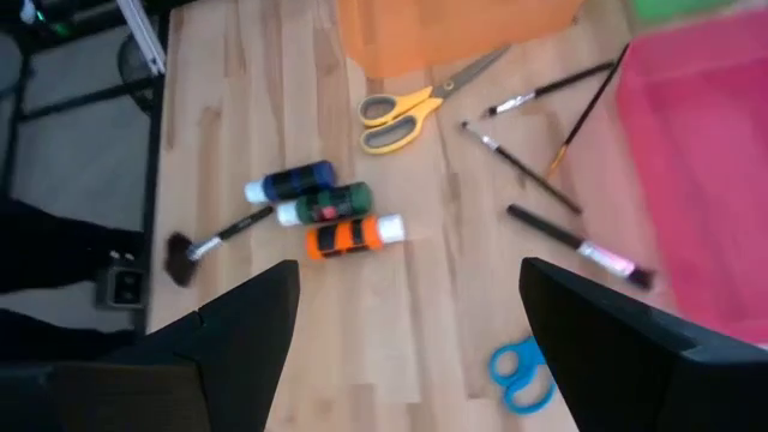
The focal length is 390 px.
Operator: Compared to 14 millimeters, is the cylindrical orange bottle wider?
Robot: yes
Operator: Measure longest side of the cylindrical orange bottle.
Robot: 104 millimeters
